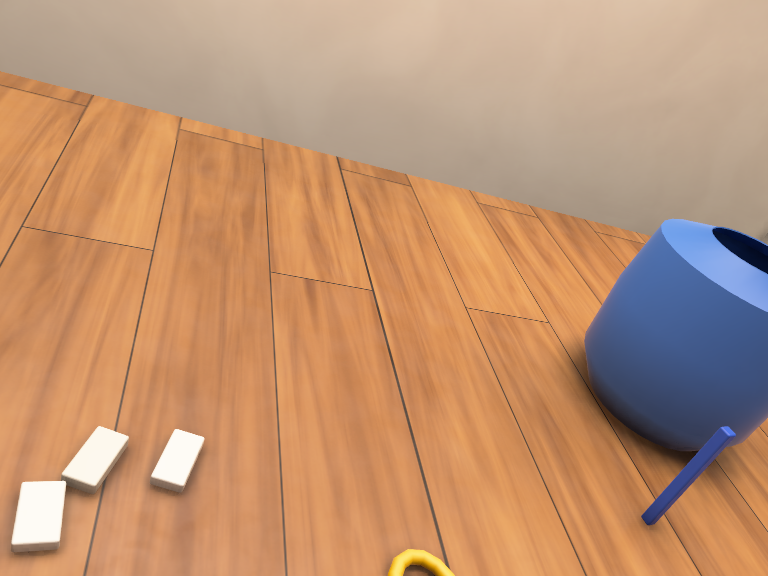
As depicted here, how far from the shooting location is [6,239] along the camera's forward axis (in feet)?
2.225

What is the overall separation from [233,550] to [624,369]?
49.1 centimetres

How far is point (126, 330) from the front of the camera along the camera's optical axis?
0.629 meters

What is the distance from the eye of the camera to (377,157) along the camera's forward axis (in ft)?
5.250

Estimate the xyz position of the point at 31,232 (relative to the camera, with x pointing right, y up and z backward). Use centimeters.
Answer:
(-39.1, 6.2, -70.2)

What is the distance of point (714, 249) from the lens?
0.703 meters

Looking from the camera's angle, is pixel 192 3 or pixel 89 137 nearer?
pixel 89 137

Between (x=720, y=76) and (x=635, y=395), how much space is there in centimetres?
125.8

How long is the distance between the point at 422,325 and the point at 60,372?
424mm

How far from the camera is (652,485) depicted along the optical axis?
2.334 ft

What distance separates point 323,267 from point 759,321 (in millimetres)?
512

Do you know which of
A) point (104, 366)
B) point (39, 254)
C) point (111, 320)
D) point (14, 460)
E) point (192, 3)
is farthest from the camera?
point (192, 3)

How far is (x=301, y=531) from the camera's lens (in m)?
0.513

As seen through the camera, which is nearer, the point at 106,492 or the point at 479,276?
the point at 106,492

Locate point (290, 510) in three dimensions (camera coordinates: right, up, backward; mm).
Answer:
(-78, -185, -525)

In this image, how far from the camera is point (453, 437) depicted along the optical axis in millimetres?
664

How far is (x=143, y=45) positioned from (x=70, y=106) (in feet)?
1.456

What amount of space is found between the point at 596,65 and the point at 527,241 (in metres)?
0.665

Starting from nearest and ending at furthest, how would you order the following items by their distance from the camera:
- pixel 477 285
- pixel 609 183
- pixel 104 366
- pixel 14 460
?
pixel 14 460 < pixel 104 366 < pixel 477 285 < pixel 609 183

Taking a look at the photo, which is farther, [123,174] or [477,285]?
[477,285]

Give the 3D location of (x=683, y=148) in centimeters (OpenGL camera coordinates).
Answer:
(82.7, 38.5, -174.5)

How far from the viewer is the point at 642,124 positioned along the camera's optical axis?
167.7cm

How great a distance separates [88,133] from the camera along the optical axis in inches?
36.52
